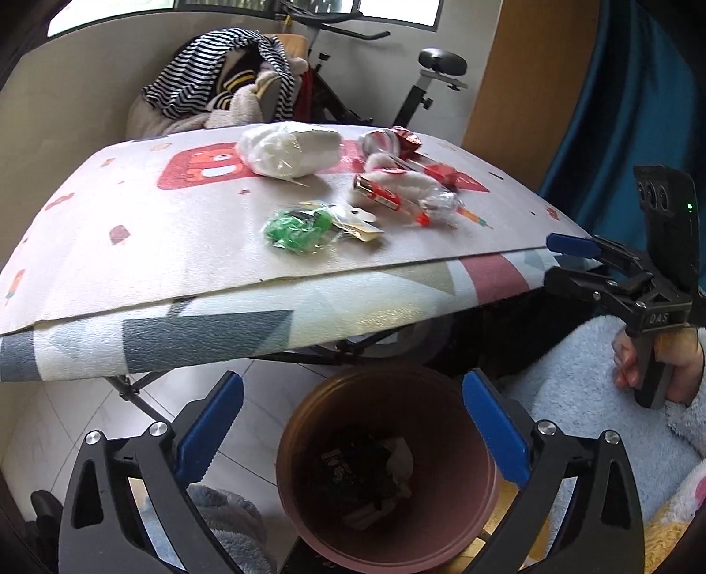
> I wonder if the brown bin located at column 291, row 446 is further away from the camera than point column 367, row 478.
no
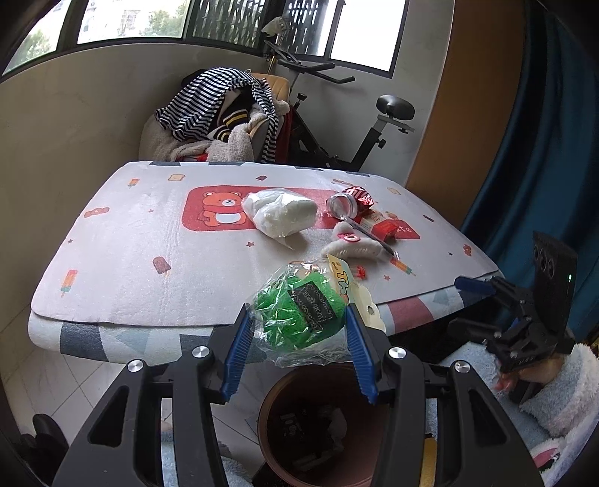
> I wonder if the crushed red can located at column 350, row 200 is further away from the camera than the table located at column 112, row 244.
yes
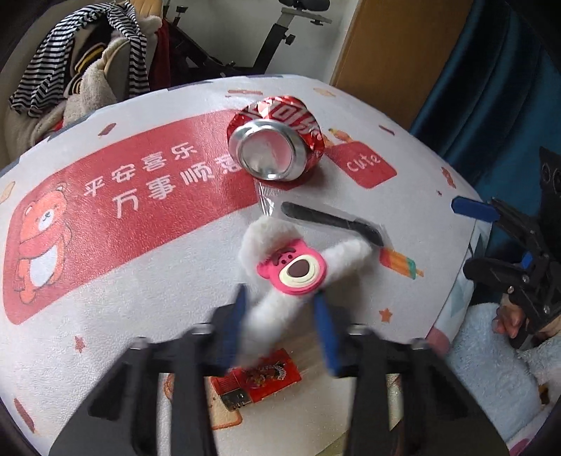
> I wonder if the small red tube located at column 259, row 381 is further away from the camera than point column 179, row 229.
no
